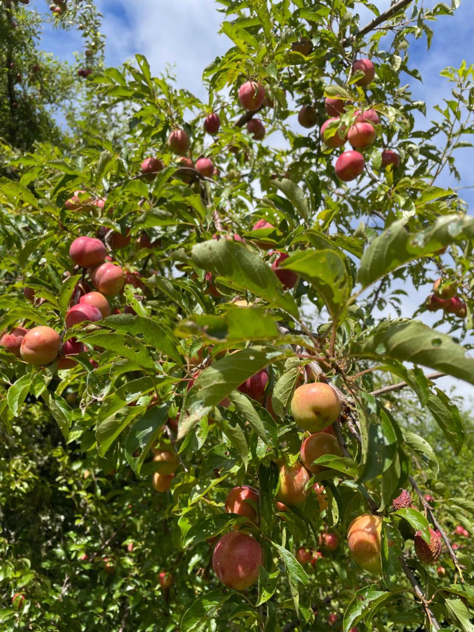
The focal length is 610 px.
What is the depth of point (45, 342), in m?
0.638
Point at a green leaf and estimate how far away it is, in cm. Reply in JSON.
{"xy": [221, 382], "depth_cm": 38.3}
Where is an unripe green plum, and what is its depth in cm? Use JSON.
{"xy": [315, 406], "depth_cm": 50.4}
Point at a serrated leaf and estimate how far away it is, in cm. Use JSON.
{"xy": [242, 270], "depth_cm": 38.7}
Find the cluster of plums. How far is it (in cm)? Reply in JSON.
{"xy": [446, 299], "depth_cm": 114.1}
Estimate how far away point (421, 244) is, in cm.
36.7
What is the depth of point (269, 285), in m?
0.395
